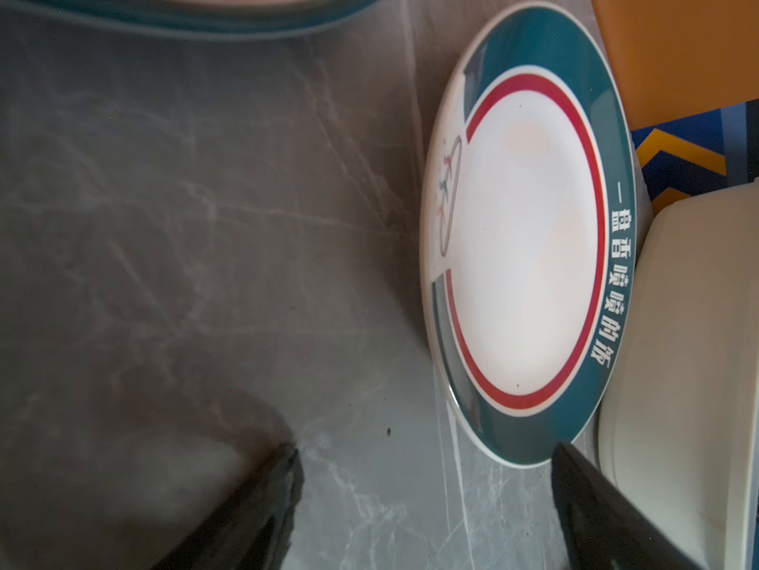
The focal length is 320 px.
TCP correction for the plate near (530,185): right 2.3 inches; up 2.1 inches
the plate near (530,185) forward distance from tips along the gripper's pointing direction: 4.3 inches
